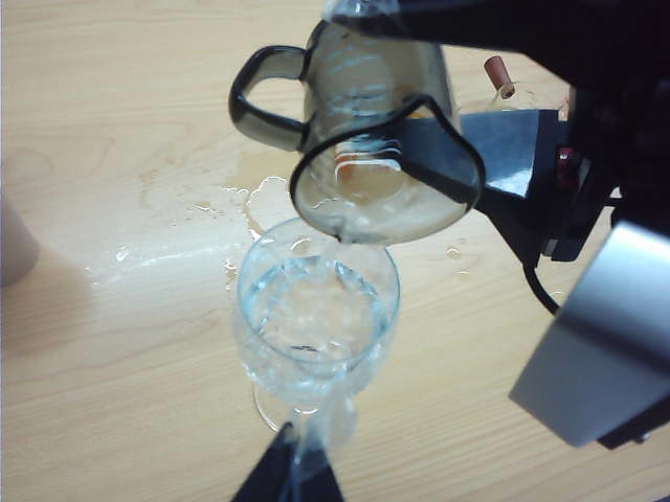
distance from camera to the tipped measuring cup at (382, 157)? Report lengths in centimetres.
The depth is 14.6 centimetres.
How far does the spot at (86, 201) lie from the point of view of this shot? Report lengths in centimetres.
It's roughly 41.7 centimetres from the lens.
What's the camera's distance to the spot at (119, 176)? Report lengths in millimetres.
Depth: 432 millimetres.
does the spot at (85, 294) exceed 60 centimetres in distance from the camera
No
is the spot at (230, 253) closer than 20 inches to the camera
Yes
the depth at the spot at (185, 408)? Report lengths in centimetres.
The depth is 34.9 centimetres.
